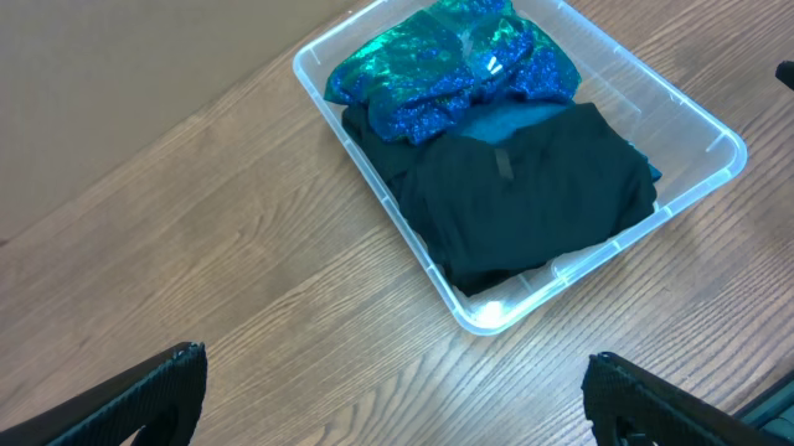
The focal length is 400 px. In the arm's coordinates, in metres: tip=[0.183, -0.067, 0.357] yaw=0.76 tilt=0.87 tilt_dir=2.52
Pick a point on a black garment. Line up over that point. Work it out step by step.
Black garment: pixel (525, 198)
Where the gripper would land: (468, 384)
Gap right in the image ≈ 0.063 m
Gap up in the image ≈ 0.149 m
Image right, in the arm's axes = (cos(yaw), sin(yaw)) = (cos(0.76), sin(0.76)) = (0.725, 0.689)
Image up, in the arm's axes = (-sin(yaw), cos(yaw)) = (-0.689, 0.725)
Move = gap right × image right + gap up × image up = 0.063 × (0.725, 0.689) + 0.149 × (-0.689, 0.725) = (-0.057, 0.151) m
New position = tip + move = (0.183, -0.067) + (-0.057, 0.151) = (0.126, 0.084) m
Distance to move = √((-0.057)² + 0.151²) = 0.161 m
Lined up to begin with (within 0.02 m)? 0.161 ≥ 0.02, so no
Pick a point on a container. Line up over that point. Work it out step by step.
Container: pixel (692, 148)
Where the gripper would land: (468, 384)
Gap right in the image ≈ 0.216 m
Gap up in the image ≈ 0.199 m
Image right, in the arm's axes = (cos(yaw), sin(yaw)) = (cos(0.76), sin(0.76)) = (0.725, 0.689)
Image up, in the arm's axes = (-sin(yaw), cos(yaw)) = (-0.689, 0.725)
Move = gap right × image right + gap up × image up = 0.216 × (0.725, 0.689) + 0.199 × (-0.689, 0.725) = (0.019, 0.293) m
New position = tip + move = (0.183, -0.067) + (0.019, 0.293) = (0.202, 0.226) m
Distance to move = √(0.019² + 0.293²) = 0.294 m
Lined up to begin with (within 0.02 m)? 0.294 ≥ 0.02, so no
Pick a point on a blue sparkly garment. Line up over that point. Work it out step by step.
Blue sparkly garment: pixel (467, 55)
Where the gripper would land: (468, 384)
Gap right in the image ≈ 0.022 m
Gap up in the image ≈ 0.306 m
Image right, in the arm's axes = (cos(yaw), sin(yaw)) = (cos(0.76), sin(0.76)) = (0.725, 0.689)
Image up, in the arm's axes = (-sin(yaw), cos(yaw)) = (-0.689, 0.725)
Move = gap right × image right + gap up × image up = 0.022 × (0.725, 0.689) + 0.306 × (-0.689, 0.725) = (-0.195, 0.237) m
New position = tip + move = (0.183, -0.067) + (-0.195, 0.237) = (-0.012, 0.170) m
Distance to move = √((-0.195)² + 0.237²) = 0.307 m
Lined up to begin with (within 0.02 m)? 0.307 ≥ 0.02, so no
